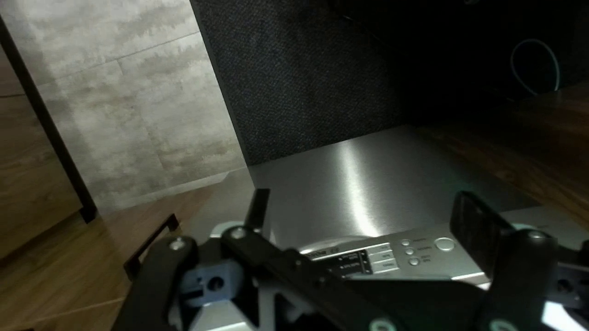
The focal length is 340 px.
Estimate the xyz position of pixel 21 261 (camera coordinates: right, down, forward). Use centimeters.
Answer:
(-72.3, 25.0, 89.1)

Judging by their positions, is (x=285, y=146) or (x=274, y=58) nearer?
(x=274, y=58)

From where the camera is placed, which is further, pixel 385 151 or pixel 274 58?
pixel 274 58

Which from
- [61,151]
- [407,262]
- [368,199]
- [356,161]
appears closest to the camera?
[407,262]

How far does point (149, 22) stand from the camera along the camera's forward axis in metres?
1.053

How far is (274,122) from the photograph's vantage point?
112.6 centimetres

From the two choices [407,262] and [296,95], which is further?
[296,95]

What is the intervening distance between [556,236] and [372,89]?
0.786 m

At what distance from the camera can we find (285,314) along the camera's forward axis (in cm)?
10.2

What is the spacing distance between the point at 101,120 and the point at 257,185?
2.149 feet

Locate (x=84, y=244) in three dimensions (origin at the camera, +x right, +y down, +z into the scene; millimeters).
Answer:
(-565, 207, 901)

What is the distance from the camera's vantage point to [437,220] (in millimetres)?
467

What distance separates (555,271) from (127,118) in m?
1.244

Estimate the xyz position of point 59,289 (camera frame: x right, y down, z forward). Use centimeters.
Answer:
(-46.6, 24.2, 66.5)

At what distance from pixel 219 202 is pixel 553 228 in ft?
2.155

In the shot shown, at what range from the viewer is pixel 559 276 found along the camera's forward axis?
0.367 ft

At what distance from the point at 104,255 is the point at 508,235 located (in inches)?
33.28

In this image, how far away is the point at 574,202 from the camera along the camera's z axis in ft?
1.449

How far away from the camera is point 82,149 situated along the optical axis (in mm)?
1177

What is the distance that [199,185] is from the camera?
47.34 inches

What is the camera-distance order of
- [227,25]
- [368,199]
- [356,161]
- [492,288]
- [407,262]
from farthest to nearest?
[227,25], [356,161], [368,199], [407,262], [492,288]

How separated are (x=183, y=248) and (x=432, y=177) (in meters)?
0.583

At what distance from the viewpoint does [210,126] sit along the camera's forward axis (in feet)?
3.744
